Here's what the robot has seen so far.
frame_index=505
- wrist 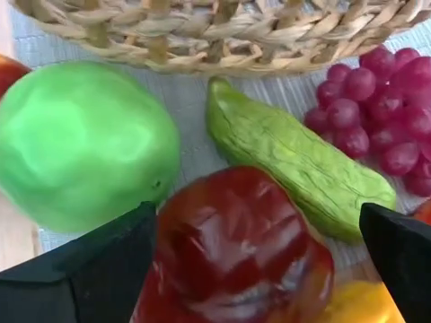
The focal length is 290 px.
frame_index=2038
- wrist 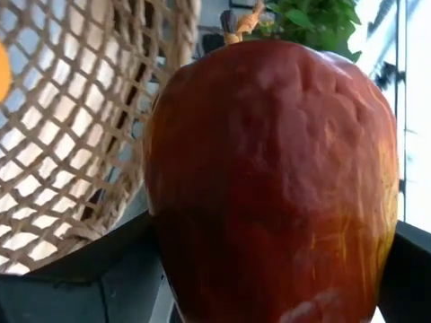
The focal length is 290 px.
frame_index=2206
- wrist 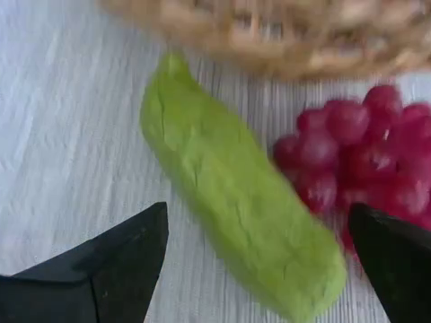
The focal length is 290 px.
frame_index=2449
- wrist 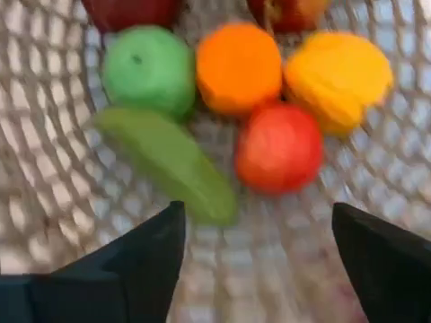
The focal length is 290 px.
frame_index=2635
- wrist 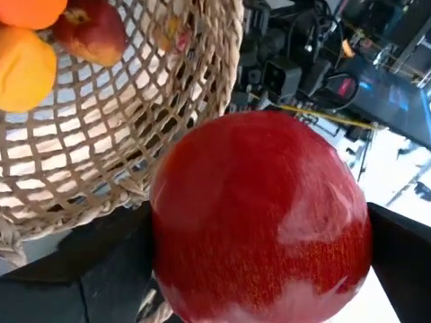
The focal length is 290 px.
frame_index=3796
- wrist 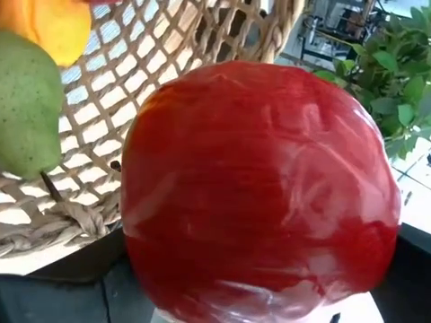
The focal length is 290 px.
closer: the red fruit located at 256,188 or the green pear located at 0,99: the red fruit
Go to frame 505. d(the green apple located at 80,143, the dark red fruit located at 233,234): 66 mm
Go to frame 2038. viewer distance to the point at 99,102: 306 mm
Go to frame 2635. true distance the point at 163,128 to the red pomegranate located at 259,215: 284 mm
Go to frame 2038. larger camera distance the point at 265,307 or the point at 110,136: the point at 110,136
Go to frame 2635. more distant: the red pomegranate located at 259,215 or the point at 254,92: the point at 254,92
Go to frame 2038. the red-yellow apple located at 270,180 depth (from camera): 62 mm
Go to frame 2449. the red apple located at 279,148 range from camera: 200 mm
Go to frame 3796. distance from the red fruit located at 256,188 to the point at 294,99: 24 mm
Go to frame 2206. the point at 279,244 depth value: 105 mm
